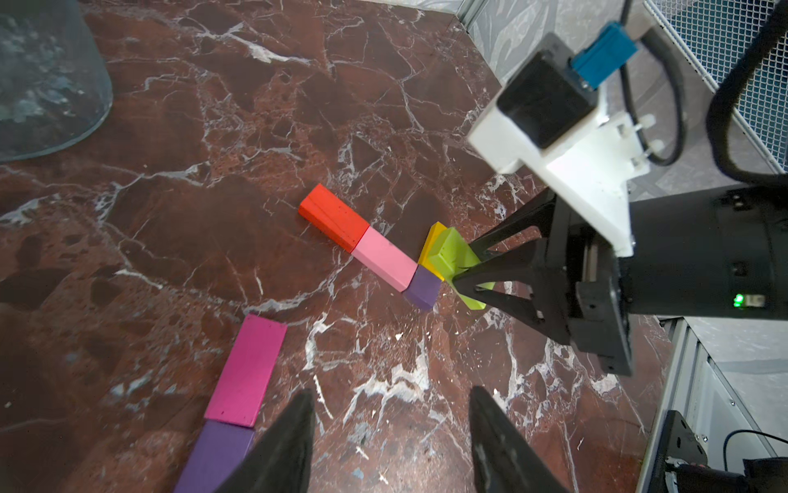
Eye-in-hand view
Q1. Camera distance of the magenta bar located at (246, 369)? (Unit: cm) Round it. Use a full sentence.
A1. The magenta bar located at (246, 369) appears at a camera distance of 18 centimeters.

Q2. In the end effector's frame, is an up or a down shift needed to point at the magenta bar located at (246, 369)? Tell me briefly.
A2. Go down.

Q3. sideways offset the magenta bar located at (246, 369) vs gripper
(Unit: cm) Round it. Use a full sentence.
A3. I need to move sideways to line up with the magenta bar located at (246, 369), and the move is 9 centimeters left.

